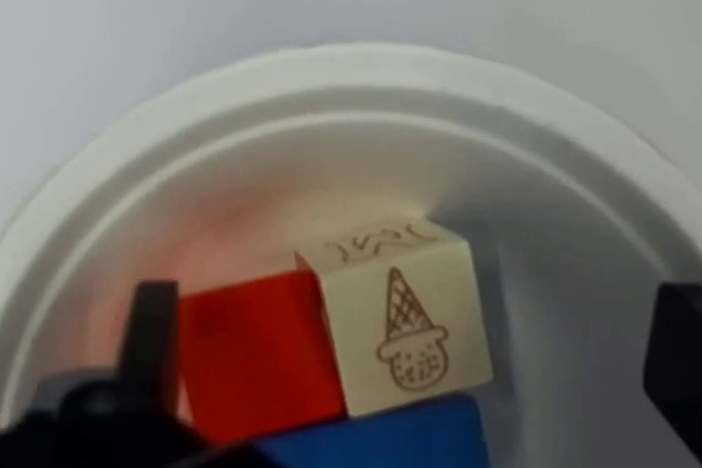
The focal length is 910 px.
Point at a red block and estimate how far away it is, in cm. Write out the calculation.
Position in the image: (260, 372)
Edges: (238, 284), (272, 432)
Apparent size = sqrt((272 - 238)**2 + (432 - 284)**2) = 152 px
Physical size ~ 3.1 cm
Distance from the camera = focal length * physical size / apparent size = 910 * 3.1 / 152 = 18.6 cm
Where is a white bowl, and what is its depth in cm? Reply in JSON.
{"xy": [359, 63], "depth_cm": 17.4}
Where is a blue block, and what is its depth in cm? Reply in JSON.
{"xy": [396, 462], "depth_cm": 18.0}
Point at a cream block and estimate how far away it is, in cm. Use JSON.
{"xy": [414, 327], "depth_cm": 18.2}
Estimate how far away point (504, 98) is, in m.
0.17
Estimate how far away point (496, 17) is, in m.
0.22
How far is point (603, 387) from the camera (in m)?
0.19
